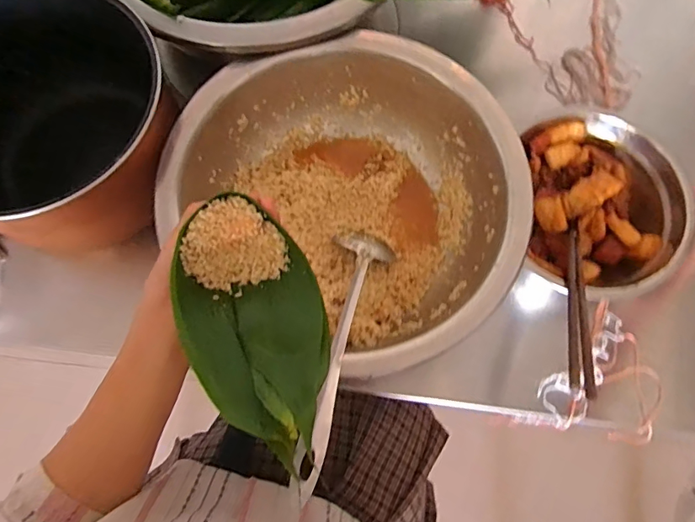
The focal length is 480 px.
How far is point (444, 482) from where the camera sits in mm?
1072

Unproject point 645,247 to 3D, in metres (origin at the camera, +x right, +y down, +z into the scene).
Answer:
(0.296, -0.013, 0.472)

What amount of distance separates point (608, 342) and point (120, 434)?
0.446m

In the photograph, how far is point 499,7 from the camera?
600mm

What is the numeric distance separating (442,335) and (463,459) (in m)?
0.798

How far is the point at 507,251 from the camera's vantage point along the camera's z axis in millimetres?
411

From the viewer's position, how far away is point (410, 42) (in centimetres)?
47.4

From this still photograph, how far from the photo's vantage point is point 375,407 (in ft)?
1.751

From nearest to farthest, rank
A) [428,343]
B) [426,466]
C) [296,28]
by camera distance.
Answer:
1. [428,343]
2. [296,28]
3. [426,466]

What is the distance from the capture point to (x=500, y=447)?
103.0 centimetres

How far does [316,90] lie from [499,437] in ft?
2.814

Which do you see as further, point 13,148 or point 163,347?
point 13,148

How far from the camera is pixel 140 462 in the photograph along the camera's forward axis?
335mm

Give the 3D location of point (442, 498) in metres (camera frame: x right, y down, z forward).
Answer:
(0.213, 0.531, 1.062)

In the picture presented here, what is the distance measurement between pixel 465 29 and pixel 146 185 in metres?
0.432

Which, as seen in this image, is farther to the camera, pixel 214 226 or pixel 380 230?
pixel 380 230

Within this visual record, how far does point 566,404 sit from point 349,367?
23.3cm

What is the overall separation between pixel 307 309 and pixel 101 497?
190mm

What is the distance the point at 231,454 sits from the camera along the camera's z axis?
552 millimetres

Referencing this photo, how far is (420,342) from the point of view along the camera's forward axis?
0.389m

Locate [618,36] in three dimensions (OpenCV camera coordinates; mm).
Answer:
(333, -276, 586)

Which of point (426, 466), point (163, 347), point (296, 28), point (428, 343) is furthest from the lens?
point (426, 466)

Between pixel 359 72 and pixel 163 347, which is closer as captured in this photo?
pixel 163 347
